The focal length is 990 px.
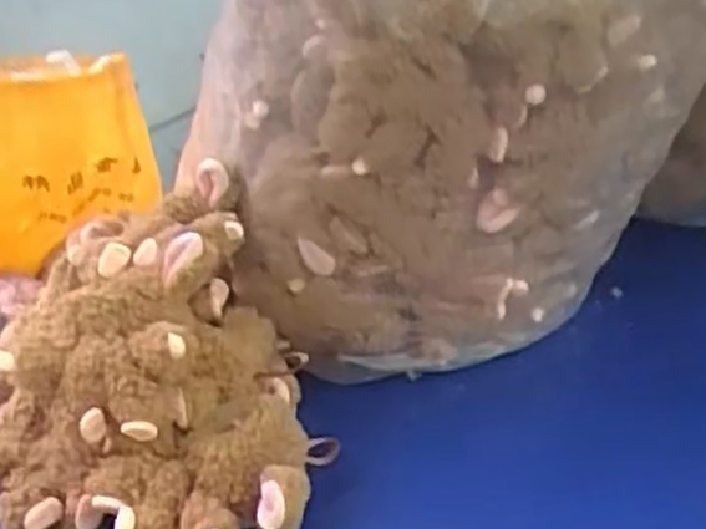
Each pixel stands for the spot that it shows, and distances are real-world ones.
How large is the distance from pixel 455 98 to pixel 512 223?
9.9 centimetres

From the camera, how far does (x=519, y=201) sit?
2.020ft

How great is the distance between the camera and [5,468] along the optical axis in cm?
55.7

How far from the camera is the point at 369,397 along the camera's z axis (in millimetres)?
668

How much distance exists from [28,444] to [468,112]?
0.318 m

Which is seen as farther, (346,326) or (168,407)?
(346,326)

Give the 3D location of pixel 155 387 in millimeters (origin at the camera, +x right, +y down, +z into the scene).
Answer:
(-107, 67, 536)

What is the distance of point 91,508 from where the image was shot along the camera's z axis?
54.0 cm

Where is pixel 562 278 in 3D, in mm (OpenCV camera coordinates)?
(142, 9, 676)

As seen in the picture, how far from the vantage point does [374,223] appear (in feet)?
1.999

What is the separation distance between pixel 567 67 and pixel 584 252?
0.475ft

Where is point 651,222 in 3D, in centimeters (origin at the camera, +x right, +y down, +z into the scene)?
(25.3, -3.6, 84.1)

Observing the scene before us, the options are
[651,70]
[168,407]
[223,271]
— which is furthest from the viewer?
[223,271]

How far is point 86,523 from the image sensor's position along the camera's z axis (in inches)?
21.45

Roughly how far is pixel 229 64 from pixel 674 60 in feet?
0.926

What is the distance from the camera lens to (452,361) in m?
0.680

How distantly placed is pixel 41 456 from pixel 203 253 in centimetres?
14.8

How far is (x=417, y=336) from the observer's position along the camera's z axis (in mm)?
657

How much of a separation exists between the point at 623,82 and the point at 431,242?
15.0 cm

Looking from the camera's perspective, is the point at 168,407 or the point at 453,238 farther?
the point at 453,238

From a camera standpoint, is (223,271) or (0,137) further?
(0,137)

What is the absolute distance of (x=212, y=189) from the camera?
64.6 centimetres

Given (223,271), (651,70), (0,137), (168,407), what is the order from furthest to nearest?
(0,137) → (223,271) → (651,70) → (168,407)
